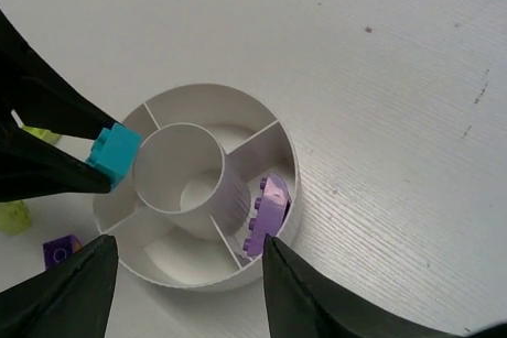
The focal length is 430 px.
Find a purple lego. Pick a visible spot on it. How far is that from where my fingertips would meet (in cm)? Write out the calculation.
Where the fingertips would meet: at (189, 246), depth ≈ 14.9 cm
Purple lego: at (58, 249), depth ≈ 39.5 cm
Ahead = object depth - fingertip depth = 39.5 - 14.9 = 24.6 cm
Right of the fingertips ≈ -13.0 cm
Down from the fingertips ≈ 3.1 cm
Distance = sqrt(ahead^2 + right^2 + down^2) = sqrt(24.6^2 + (-13.0)^2 + 3.1^2) = 28.0 cm
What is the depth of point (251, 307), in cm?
35.5
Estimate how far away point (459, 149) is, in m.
0.34
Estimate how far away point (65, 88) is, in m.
0.26
